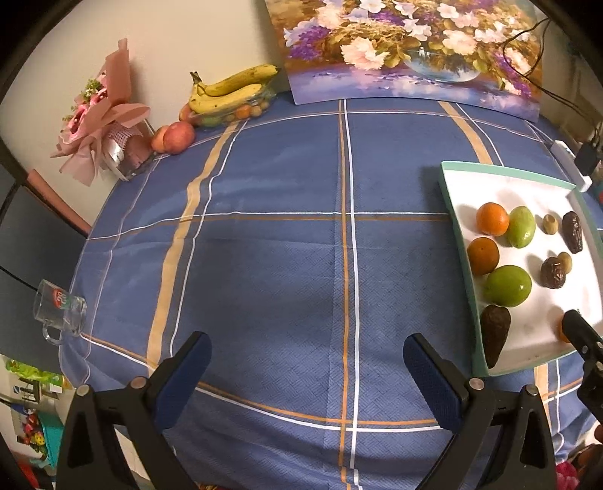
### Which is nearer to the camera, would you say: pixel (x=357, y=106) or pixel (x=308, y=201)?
Pixel (x=308, y=201).

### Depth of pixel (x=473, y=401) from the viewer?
~2.0 in.

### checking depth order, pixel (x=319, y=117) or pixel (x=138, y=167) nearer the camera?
Pixel (x=319, y=117).

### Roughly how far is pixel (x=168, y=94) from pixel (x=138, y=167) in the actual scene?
~8.5 in.

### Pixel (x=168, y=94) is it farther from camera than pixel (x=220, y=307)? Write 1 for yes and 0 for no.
1

